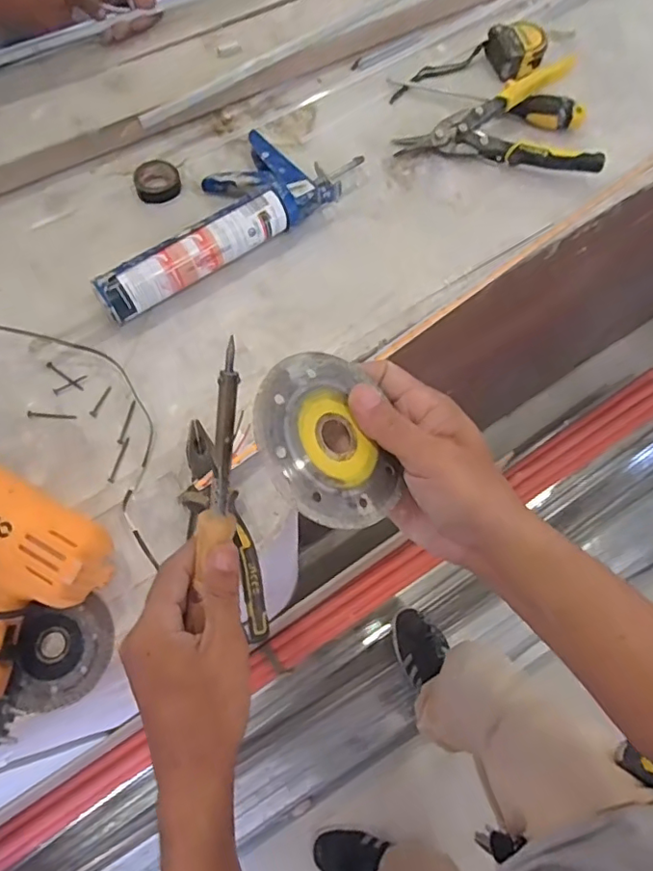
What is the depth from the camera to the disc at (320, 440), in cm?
29.5
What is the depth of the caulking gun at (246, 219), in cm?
61.9
